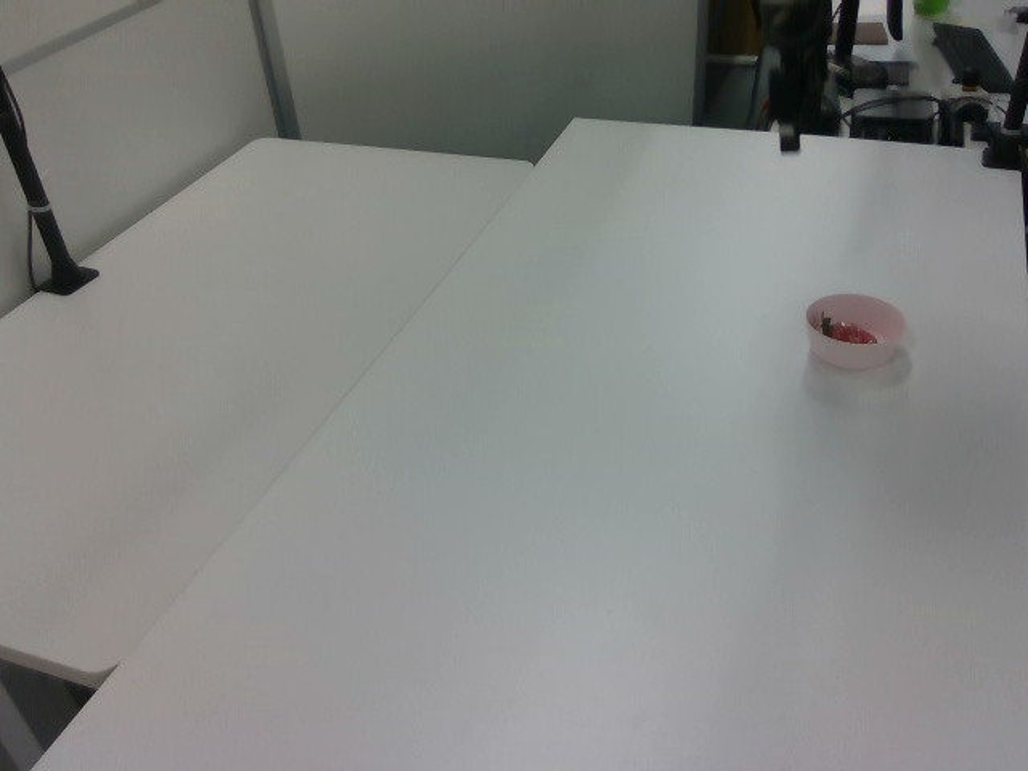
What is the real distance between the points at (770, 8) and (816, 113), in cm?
16.3
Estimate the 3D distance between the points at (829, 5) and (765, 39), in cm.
7.3
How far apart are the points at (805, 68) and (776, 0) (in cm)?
8.1
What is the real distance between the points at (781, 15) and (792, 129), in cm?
12.1
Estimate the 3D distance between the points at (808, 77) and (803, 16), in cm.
6.9
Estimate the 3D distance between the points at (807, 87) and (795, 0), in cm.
9.6
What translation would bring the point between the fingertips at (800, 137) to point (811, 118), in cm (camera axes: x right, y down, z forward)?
2.1, -3.0, 2.5
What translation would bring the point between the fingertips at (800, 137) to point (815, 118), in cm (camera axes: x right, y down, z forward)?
2.4, -2.9, 2.3
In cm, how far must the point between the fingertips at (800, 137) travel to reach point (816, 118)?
4.5
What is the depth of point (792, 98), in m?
1.06
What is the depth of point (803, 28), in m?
1.05
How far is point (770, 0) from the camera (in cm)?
107.6
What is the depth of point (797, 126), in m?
1.09
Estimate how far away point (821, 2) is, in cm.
103.8
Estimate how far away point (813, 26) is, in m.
1.05
